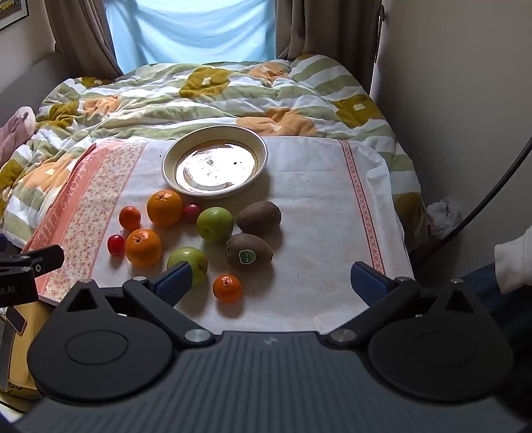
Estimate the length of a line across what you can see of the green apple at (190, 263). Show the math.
Physical span: about 5.3 cm
Edges: (172, 252), (206, 274)
Apparent span = sqrt((206 - 172)^2 + (274 - 252)^2) = 40 px
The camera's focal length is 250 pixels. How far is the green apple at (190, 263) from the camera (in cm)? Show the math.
Distance from the camera = focal length * physical span / apparent span = 250 * 5.3 / 40 = 33.1 cm
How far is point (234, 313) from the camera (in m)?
0.30
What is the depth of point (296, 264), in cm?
34.3
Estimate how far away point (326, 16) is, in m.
1.00
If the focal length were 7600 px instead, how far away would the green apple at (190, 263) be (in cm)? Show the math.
Distance from the camera = focal length * physical span / apparent span = 7600 * 5.3 / 40 = 1007.0 cm
